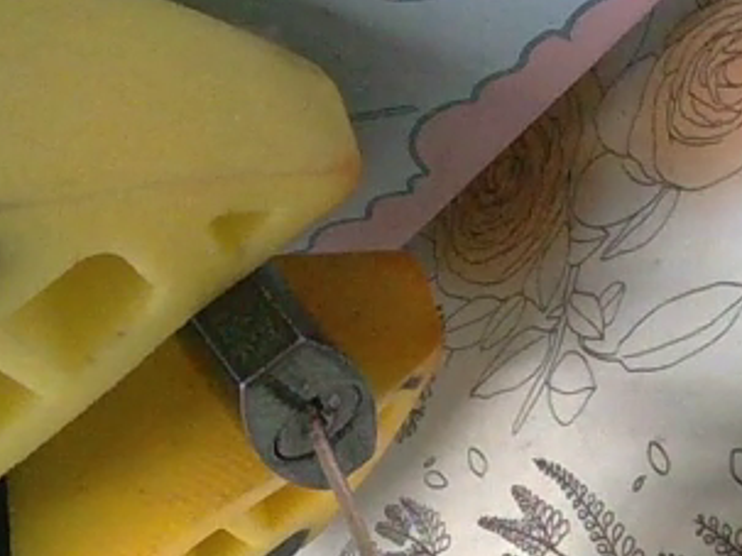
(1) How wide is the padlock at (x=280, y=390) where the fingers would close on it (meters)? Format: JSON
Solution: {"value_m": 0.011}
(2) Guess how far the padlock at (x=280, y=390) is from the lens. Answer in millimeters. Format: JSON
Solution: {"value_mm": 92}
